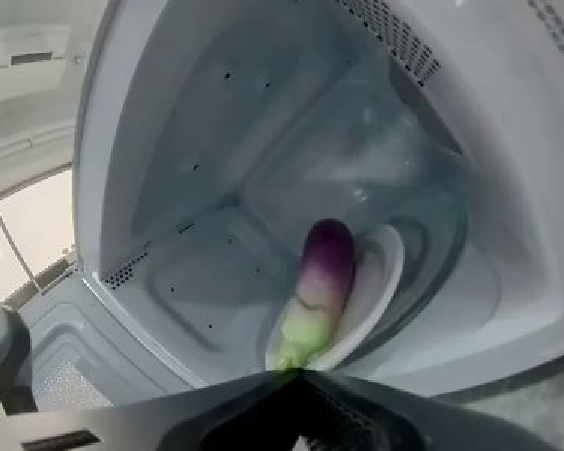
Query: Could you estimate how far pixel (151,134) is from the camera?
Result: 12.5 cm from the camera.
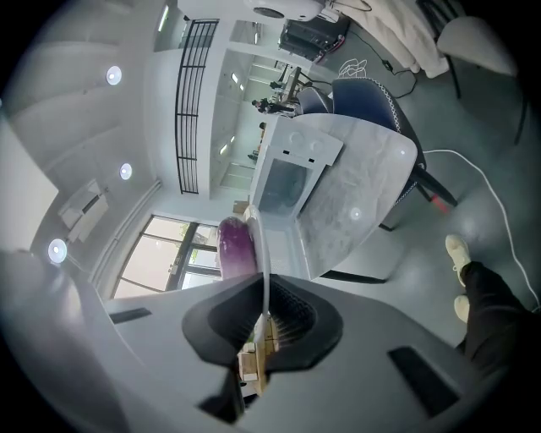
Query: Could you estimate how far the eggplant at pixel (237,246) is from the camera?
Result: 12.4 cm from the camera.
